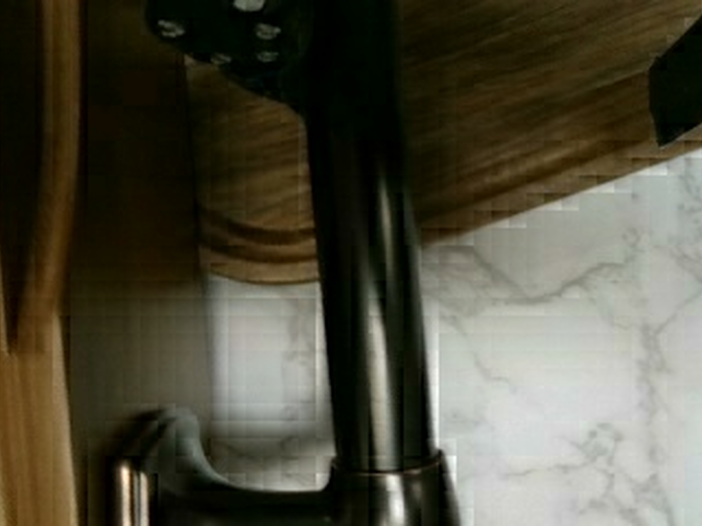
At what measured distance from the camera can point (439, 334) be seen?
0.699 feet

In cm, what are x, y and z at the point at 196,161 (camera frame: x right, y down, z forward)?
(-4.7, -3.1, 20.3)

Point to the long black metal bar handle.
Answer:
(371, 286)

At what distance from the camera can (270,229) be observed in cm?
20.4

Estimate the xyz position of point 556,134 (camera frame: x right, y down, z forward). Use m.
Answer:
(0.061, -0.038, 0.202)

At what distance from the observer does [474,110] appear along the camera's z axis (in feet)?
0.66

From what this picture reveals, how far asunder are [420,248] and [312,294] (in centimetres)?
3.7

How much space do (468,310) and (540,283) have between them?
24mm

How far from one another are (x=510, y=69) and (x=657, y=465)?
0.13m

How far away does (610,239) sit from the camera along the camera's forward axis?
21.1 cm

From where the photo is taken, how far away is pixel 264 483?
0.22 m

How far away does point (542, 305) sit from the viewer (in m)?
0.21

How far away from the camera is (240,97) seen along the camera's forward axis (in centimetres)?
20.3

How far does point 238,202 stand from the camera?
8.03 inches
